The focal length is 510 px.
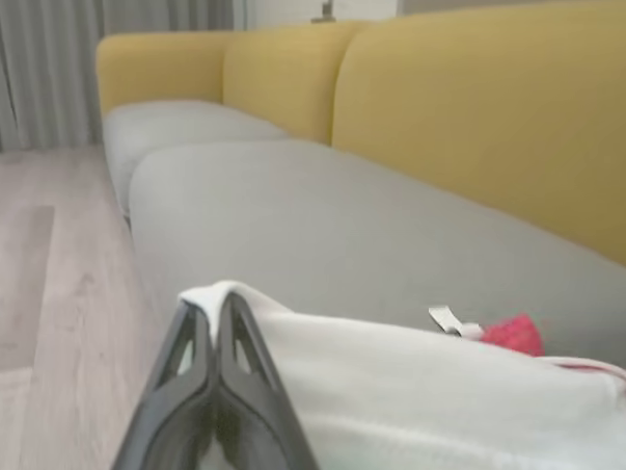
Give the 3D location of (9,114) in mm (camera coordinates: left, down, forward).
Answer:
(1898, -774, 2955)

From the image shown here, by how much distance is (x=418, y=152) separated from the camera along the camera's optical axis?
1.206 metres

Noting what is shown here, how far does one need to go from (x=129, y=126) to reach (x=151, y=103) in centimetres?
51.1

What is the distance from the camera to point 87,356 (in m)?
1.012

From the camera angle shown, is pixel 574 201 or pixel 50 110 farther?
pixel 50 110

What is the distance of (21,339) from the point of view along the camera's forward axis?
1042 millimetres

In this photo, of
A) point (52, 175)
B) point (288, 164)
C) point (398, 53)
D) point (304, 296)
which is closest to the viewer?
point (304, 296)

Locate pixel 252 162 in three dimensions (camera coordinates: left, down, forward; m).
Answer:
(0.136, -0.160, 1.141)

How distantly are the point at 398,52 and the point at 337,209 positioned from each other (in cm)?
59.7

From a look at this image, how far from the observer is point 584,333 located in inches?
23.01

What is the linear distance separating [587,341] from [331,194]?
45.0 cm

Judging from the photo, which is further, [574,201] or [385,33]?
[385,33]

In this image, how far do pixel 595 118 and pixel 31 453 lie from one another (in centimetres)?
100.8

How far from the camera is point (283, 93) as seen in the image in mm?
1854

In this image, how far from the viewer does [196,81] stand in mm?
2532

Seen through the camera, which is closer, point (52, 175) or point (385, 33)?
point (385, 33)

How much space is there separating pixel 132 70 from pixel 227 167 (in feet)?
5.377

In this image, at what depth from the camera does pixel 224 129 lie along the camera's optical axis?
1631mm

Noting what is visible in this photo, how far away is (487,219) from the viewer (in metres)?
0.850

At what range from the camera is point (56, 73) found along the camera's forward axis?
3.017 metres

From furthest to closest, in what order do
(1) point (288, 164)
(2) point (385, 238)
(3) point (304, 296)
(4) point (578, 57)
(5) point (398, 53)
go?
(5) point (398, 53)
(1) point (288, 164)
(4) point (578, 57)
(2) point (385, 238)
(3) point (304, 296)

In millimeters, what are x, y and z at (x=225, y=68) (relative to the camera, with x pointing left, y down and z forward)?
(433, -824, 2531)

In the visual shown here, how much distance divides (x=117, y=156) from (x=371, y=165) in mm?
858
